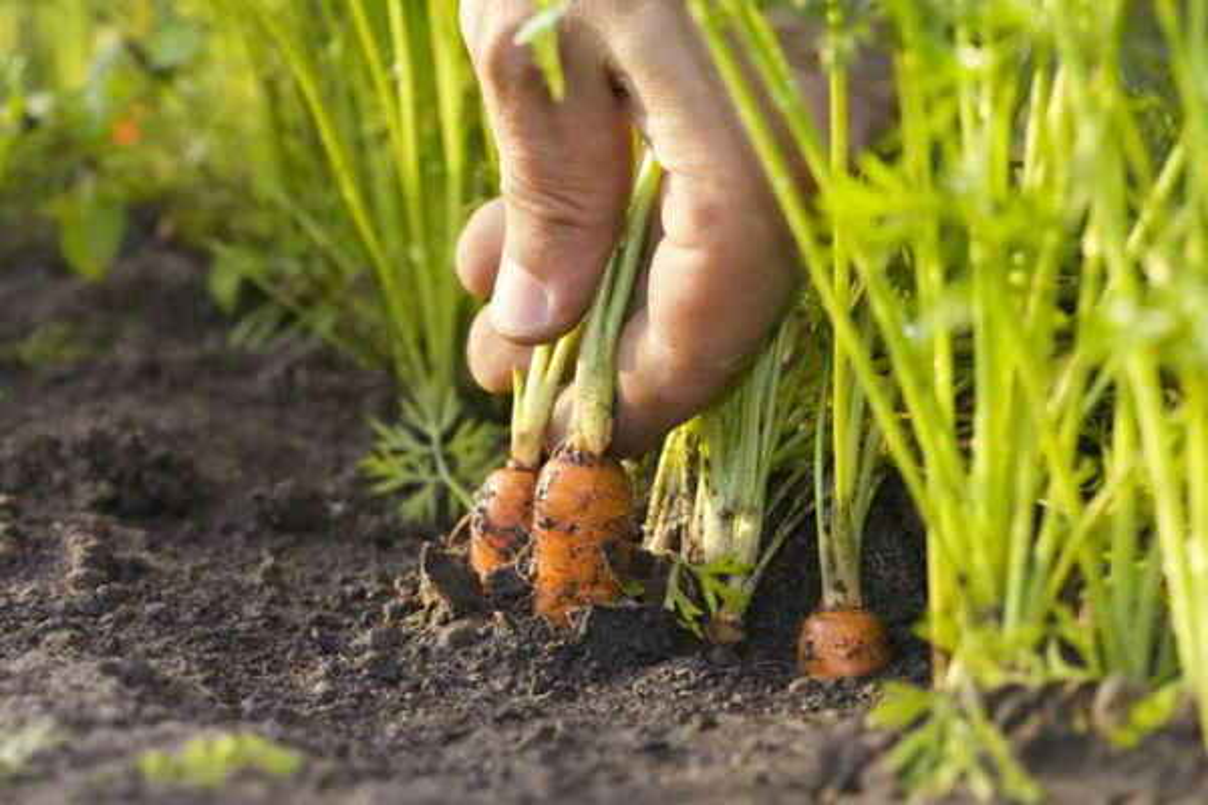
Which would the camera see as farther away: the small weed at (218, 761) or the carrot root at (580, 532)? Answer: the carrot root
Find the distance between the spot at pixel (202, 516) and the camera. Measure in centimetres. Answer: 69.0 cm
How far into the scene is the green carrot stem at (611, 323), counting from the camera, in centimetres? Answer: 57.7 cm
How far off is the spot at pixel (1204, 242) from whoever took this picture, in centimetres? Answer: 46.1 cm
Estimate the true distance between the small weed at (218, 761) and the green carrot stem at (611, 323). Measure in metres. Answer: 0.155 m
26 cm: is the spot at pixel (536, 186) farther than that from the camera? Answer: yes
